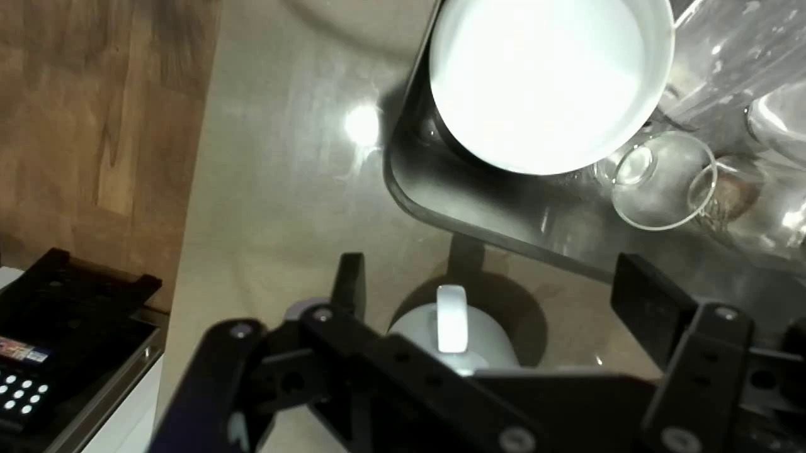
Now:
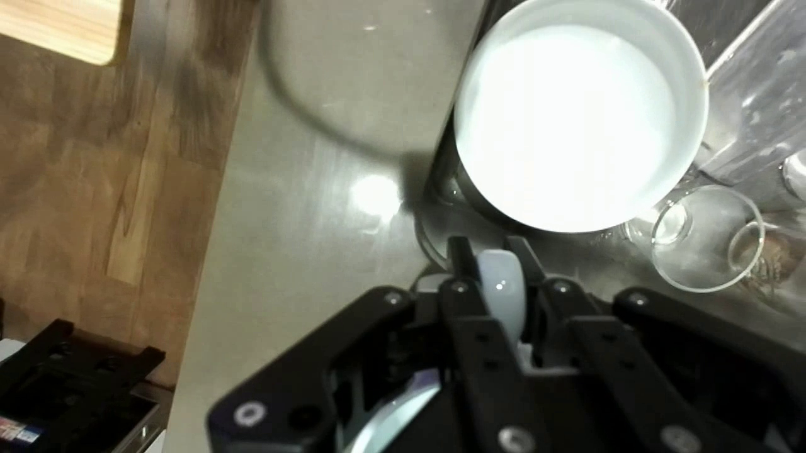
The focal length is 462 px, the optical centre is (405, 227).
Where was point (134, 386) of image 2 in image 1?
[134, 311]
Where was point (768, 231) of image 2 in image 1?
[725, 174]
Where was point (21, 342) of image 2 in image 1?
[20, 270]
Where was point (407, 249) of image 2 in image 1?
[377, 193]
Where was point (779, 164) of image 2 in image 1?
[745, 108]
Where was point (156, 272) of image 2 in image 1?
[147, 203]
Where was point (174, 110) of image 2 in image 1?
[153, 35]
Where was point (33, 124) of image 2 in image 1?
[7, 49]
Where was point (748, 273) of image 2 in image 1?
[700, 212]
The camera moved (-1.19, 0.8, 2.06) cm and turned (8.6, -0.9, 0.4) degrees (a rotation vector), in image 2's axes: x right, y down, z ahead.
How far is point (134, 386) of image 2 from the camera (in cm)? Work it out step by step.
In image 1: (134, 311)
Lens distortion: small
With the camera's turn undone = (134, 311) rotated by (-8.6, 0.9, -0.4) degrees = (134, 386)
Disparity in x = 134 - 134 = 0 px, too small to triangulate
Depth by eye ≈ 126.7 cm
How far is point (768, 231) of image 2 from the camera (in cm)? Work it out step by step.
In image 1: (725, 174)
Lens distortion: small
With the camera's turn undone = (725, 174) rotated by (-8.6, 0.9, -0.4) degrees = (734, 241)
Disparity in x = 734 - 768 = -34 px
Pixels from centre = 734 - 405 = 329 px
Depth = (focal length * move right - pixels from centre * move ahead) / disparity = (462 * (-1.19) - 329 * 2.06) / (-34) = (-549.78 - 677.74) / (-34) = -1227.52 / (-34) = 36.1 cm
